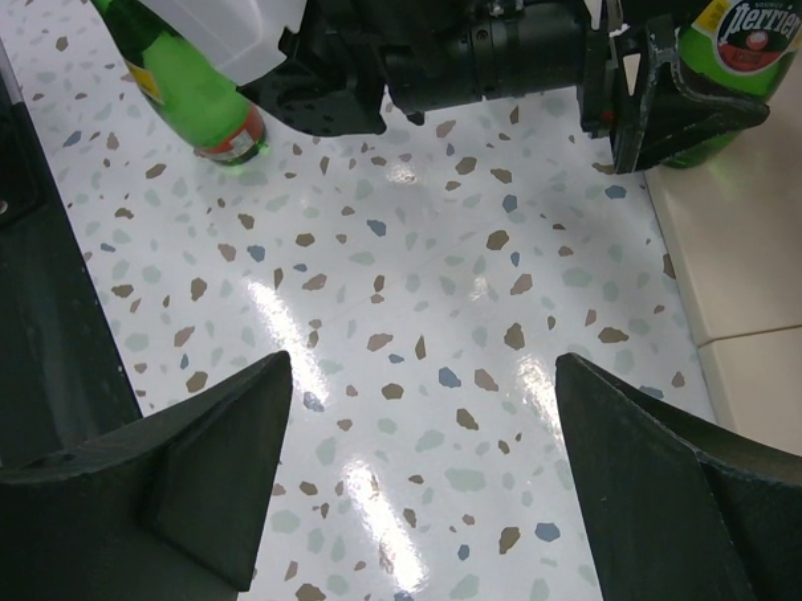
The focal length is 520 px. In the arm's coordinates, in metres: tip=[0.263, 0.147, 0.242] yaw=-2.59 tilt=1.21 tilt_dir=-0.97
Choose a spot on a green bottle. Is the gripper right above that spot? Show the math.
Green bottle: at (744, 40)
Where the gripper would land: (468, 433)
Offset right in the picture ≈ 0.160 m
Offset up in the picture ≈ 0.189 m
Picture right, in the arm's axes = (cos(yaw), sin(yaw)) = (cos(-2.59), sin(-2.59)) = (-0.852, -0.524)
Picture up, in the arm's axes = (-sin(yaw), cos(yaw)) = (0.524, -0.852)
Move = offset right * picture right + offset up * picture up = 0.160 * (-0.852, -0.524) + 0.189 * (0.524, -0.852) = (-0.037, -0.245) m
Goal = tip + move = (0.263, 0.147) + (-0.037, -0.245) = (0.226, -0.098) m
Length of the move = sqrt((-0.037)^2 + (-0.245)^2) = 0.248 m
Lined up (within 0.02 m)? 0.248 >= 0.02, so no
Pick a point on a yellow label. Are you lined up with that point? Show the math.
Yellow label: at (143, 77)
Where the gripper would land: (468, 433)
Offset right in the picture ≈ -0.210 m
Offset up in the picture ≈ 0.233 m
Picture right, in the arm's axes = (cos(yaw), sin(yaw)) = (cos(-2.59), sin(-2.59)) = (-0.852, -0.524)
Picture up, in the arm's axes = (-sin(yaw), cos(yaw)) = (0.524, -0.852)
Move = offset right * picture right + offset up * picture up = -0.210 * (-0.852, -0.524) + 0.233 * (0.524, -0.852) = (0.301, -0.088) m
Goal = tip + move = (0.263, 0.147) + (0.301, -0.088) = (0.564, 0.059) m
Length of the move = sqrt(0.301^2 + (-0.088)^2) = 0.314 m
Lined up (within 0.02 m)? 0.314 >= 0.02, so no
